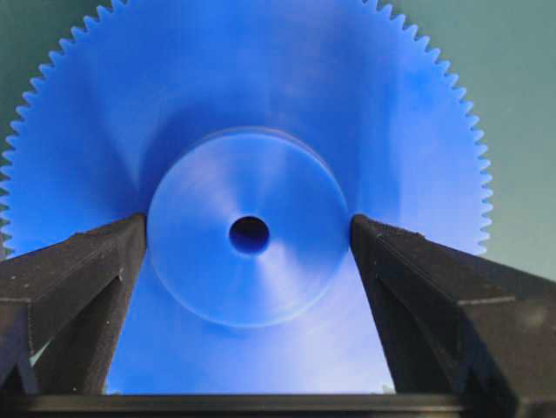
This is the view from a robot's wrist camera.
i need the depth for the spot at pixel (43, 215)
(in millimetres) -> The camera is 169 millimetres from the spot at pixel (43, 215).
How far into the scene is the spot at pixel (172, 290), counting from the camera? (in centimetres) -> Approximately 16.8 centimetres.
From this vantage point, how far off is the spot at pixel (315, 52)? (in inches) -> Estimated at 6.4 inches.
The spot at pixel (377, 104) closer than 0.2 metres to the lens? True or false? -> True.
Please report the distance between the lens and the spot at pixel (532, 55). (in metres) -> 0.176 metres from the camera.
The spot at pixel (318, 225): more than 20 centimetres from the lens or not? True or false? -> False.
